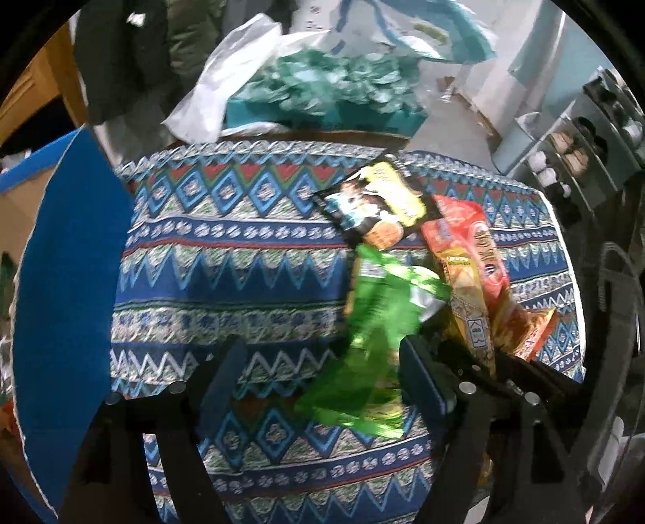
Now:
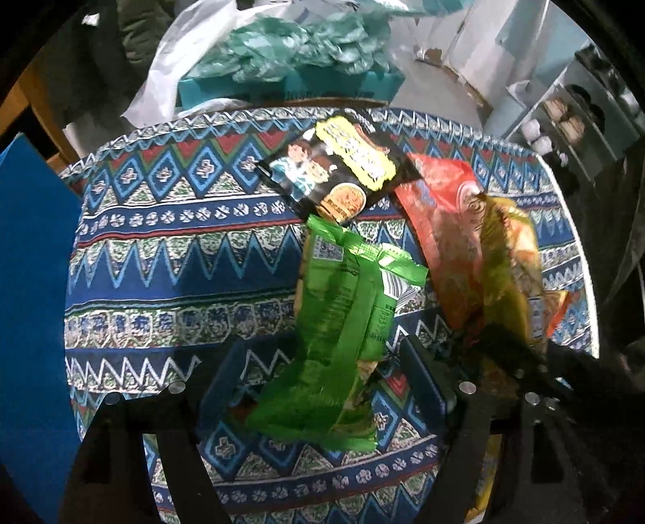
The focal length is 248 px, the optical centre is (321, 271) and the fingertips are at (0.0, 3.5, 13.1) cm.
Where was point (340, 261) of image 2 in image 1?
[381, 278]
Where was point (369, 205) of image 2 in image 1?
[403, 238]
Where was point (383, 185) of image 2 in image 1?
[415, 222]
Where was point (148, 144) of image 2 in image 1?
[209, 161]
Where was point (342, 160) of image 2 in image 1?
[384, 200]
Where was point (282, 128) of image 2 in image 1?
[332, 164]
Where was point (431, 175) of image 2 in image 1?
[450, 214]
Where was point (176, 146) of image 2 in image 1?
[237, 167]
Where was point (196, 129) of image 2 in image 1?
[256, 154]
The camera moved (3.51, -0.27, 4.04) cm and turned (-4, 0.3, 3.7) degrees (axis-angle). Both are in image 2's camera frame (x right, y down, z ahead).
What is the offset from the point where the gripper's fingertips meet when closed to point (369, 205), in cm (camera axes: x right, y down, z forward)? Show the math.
Same point in image 1: (403, 238)
Lens distortion: too large to triangulate
Depth ~ 16.8 cm
Right of the camera ~ 3.4 cm
Down from the camera ~ -4.6 cm
Offset = (right, down, depth) - fingertips = (3.4, -4.6, 16.8) - (0.0, 3.5, 13.1) = (3.4, -8.1, 3.7) cm
If I closed now, would that point be between the fingertips? no
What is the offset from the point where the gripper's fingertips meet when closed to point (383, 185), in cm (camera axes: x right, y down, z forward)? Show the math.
Same point in image 1: (415, 222)
Lens distortion: too large to triangulate
Depth ~ 16.3 cm
Right of the camera ~ 4.4 cm
Down from the camera ~ -6.1 cm
Offset = (right, down, depth) - fingertips = (4.4, -6.1, 16.3) - (0.0, 3.5, 13.1) = (4.4, -9.6, 3.2) cm
If I closed now, would that point be between the fingertips? no
